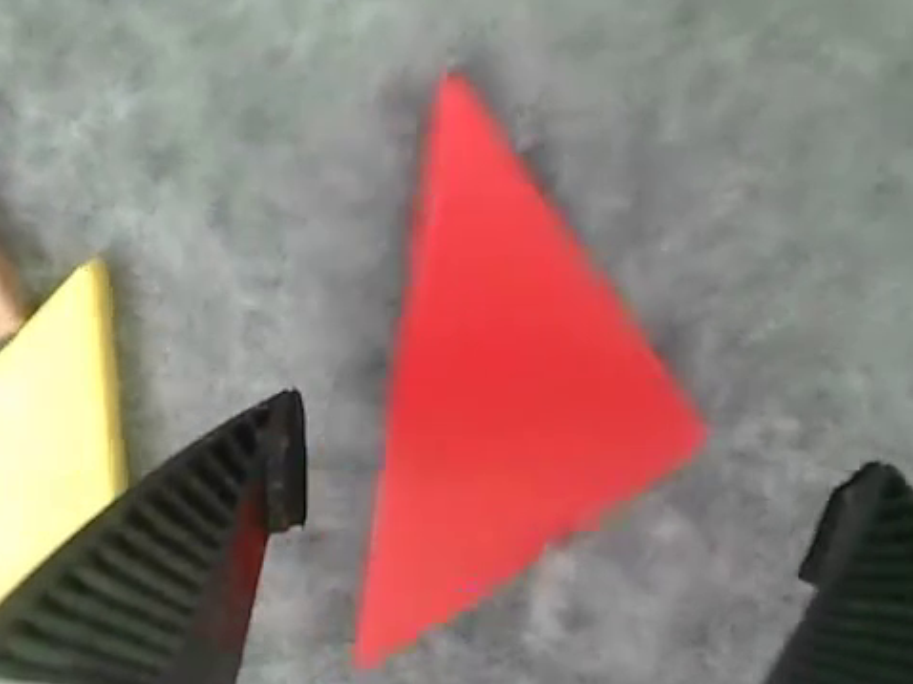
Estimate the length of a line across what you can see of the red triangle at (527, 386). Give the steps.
Physical size ≈ 4.8 cm
Edges: (396, 369), (694, 409)
Size in the image = √((694 − 396)² + (409 − 369)²) = 301 px
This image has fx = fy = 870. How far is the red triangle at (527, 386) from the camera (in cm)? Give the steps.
Distance from the camera = focal length × physical size / size in the image = 870 × 4.8 / 301 = 13.9 cm
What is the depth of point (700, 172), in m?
0.13
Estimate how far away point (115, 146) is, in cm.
13.1
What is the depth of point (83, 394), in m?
0.13
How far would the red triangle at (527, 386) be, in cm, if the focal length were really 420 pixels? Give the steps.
Distance from the camera = focal length × physical size / size in the image = 420 × 4.8 / 301 = 6.7 cm
